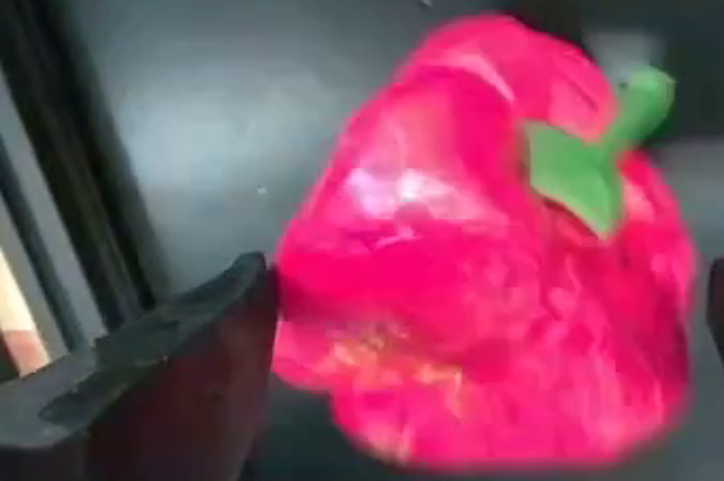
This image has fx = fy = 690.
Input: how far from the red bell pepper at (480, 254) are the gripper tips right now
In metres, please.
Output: 0.014 m
